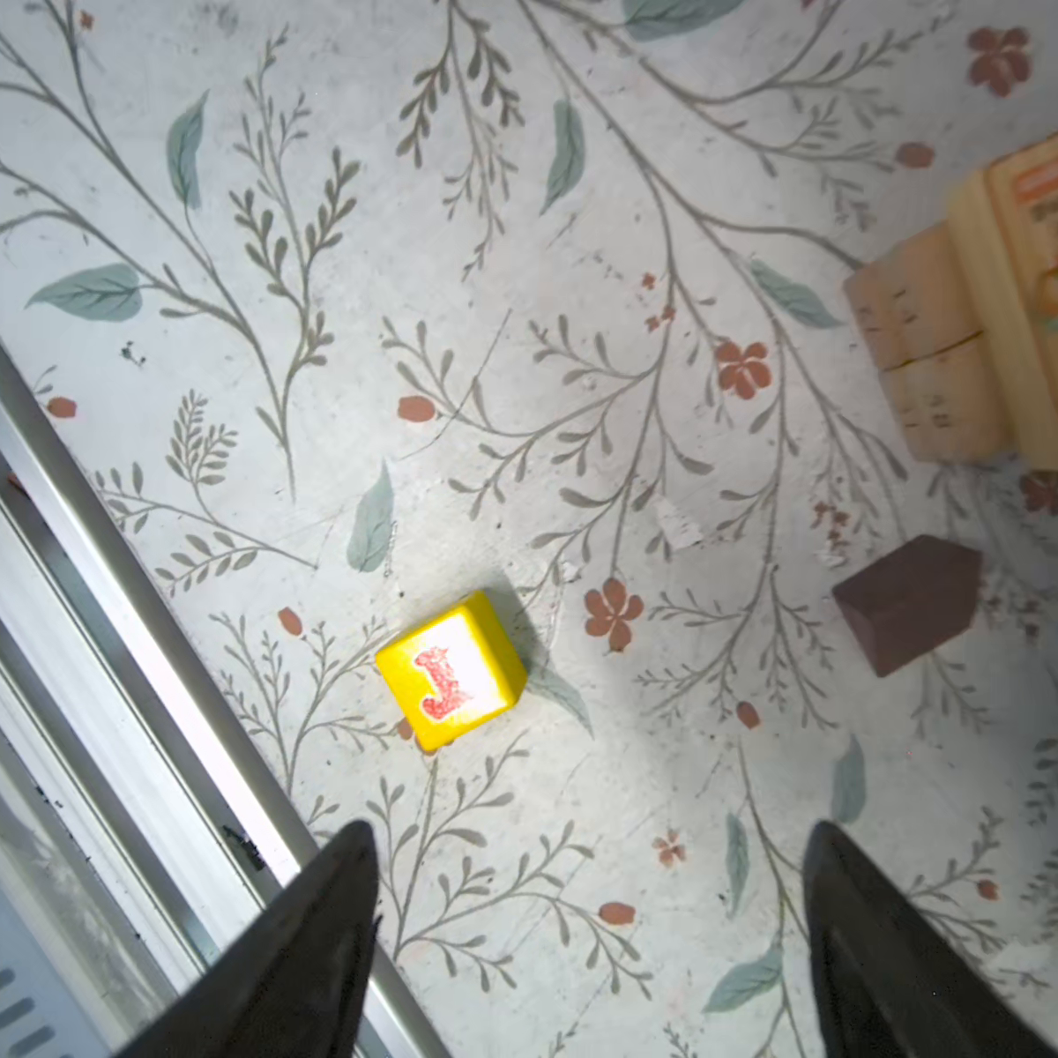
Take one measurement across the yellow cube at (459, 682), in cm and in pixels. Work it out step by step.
Real span ≈ 2.9 cm
Opposite edges: (427, 623), (482, 723)
Span in pixels = √((482 - 427)² + (723 - 623)²) = 114 px
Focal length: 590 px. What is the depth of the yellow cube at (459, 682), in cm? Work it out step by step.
Distance from the camera = focal length · real span / span in pixels = 590 · 2.9 / 114 = 15.0 cm
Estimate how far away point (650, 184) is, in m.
0.159
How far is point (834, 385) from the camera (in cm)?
16.2
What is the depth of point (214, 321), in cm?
16.9
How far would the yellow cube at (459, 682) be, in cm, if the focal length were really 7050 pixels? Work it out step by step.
Distance from the camera = focal length · real span / span in pixels = 7050 · 2.9 / 114 = 179.3 cm
